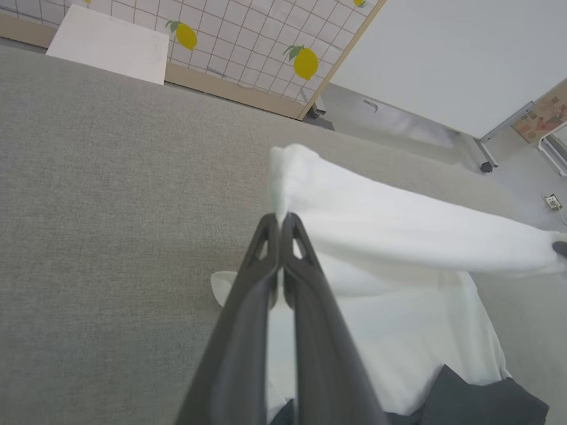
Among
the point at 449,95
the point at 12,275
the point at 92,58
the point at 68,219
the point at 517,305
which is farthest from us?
the point at 449,95

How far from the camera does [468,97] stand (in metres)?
1.307

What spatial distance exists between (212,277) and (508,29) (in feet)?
4.550

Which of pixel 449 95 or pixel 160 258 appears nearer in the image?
pixel 160 258

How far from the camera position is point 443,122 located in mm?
1452

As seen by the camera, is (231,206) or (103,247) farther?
(231,206)

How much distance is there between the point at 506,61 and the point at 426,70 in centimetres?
34.6

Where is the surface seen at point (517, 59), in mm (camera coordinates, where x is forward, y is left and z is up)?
(1156, -953, 623)

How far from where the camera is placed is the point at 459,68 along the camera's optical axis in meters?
1.147

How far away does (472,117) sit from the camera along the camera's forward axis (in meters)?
1.440

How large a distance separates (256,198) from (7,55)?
0.271 metres

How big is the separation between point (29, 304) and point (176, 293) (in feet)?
0.289

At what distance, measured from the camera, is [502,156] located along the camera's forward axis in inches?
86.82

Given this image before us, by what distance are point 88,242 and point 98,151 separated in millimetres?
83

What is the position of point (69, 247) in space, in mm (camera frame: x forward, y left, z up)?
(188, 147, -24)

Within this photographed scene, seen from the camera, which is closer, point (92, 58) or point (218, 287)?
point (218, 287)

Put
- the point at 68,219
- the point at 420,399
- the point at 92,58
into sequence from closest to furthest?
the point at 68,219 → the point at 420,399 → the point at 92,58

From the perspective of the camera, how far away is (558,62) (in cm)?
120.0

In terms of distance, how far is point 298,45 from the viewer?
0.780m

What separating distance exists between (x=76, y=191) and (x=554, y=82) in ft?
6.165

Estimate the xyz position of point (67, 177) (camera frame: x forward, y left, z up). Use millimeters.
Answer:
(209, 166, 27)

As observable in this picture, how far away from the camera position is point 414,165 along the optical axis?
0.503 meters

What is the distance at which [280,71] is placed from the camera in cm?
84.2
